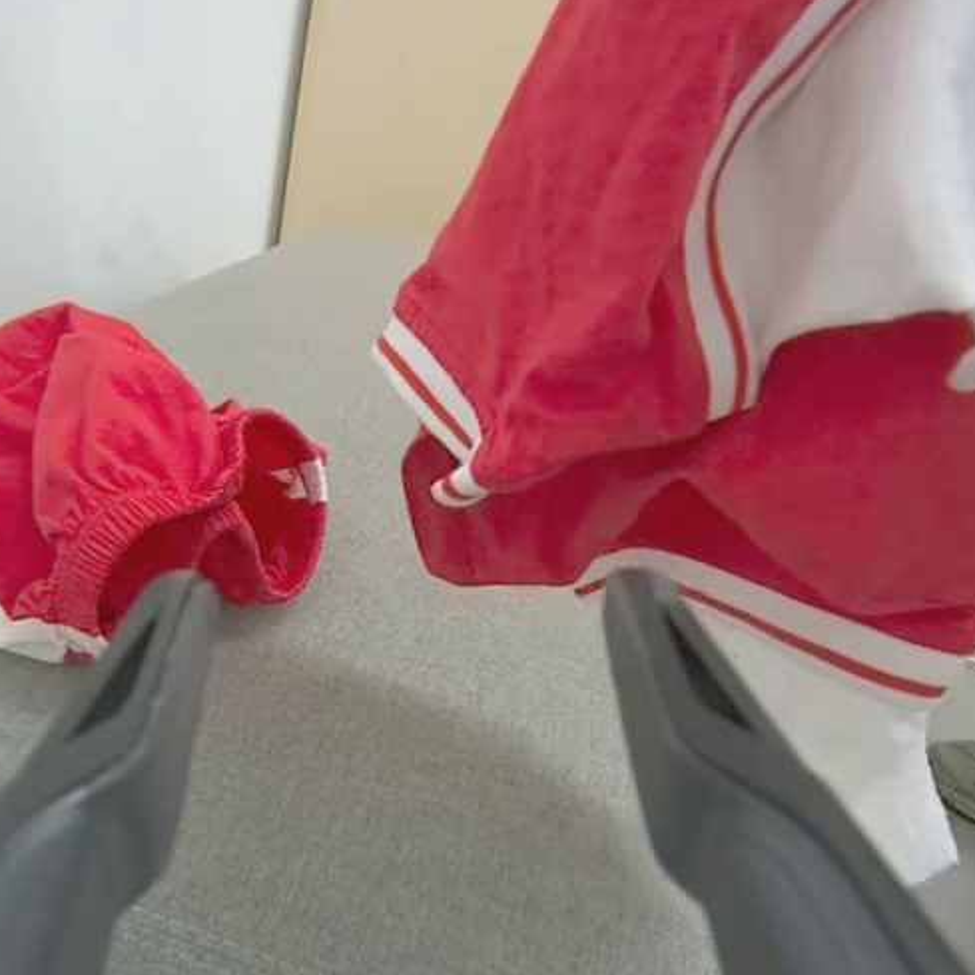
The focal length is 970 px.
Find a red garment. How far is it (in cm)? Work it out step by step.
Pixel: (76, 485)
Opposite edges: (15, 651), (181, 374)
Apparent size = √((181 - 15)² + (651 - 374)²) = 323 px
Real size ≈ 12.1 cm
Depth = focal length × real size / apparent size = 970 × 12.1 / 323 = 36.3 cm
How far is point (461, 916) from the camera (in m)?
0.325
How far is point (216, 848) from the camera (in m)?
0.330
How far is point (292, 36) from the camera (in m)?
1.424
